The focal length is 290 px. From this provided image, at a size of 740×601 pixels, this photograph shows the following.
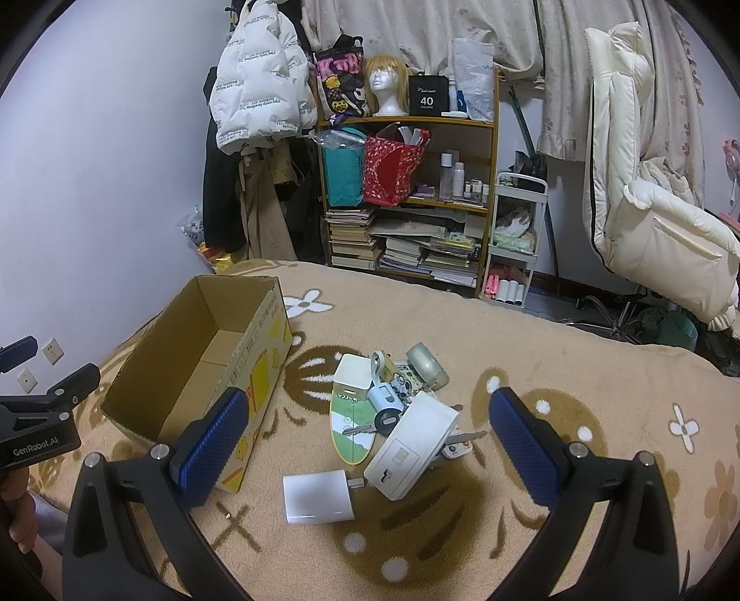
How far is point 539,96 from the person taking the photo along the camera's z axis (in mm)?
782

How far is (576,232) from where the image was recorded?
103.6 centimetres

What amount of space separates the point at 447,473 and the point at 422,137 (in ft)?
3.152

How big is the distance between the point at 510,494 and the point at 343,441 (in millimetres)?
192

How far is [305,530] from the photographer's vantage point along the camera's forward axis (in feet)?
0.684

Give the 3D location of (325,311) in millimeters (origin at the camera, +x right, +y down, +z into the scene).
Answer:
(-76, 7, 483)

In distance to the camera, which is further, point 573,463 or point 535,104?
point 535,104

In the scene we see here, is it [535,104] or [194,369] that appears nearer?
[194,369]

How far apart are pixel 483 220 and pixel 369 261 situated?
0.517 meters

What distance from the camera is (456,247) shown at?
109.8cm

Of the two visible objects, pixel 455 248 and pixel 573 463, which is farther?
pixel 455 248

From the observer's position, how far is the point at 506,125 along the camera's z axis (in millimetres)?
938

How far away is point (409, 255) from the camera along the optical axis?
3.893 feet

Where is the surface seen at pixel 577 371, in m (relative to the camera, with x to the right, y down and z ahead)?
(0.316, 0.098, 0.341)

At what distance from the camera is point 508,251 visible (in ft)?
3.134

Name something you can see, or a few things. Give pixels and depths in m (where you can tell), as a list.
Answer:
- cream cube [354,374]: 0.339 m
- empty cardboard box [208,365]: 0.372 m
- white charger [319,497]: 0.220 m
- small white cart [513,240]: 0.953 m
- cream chair [647,208]
- white box [411,446]: 0.248 m

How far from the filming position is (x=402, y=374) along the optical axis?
32.9cm

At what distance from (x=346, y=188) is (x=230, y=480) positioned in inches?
41.09
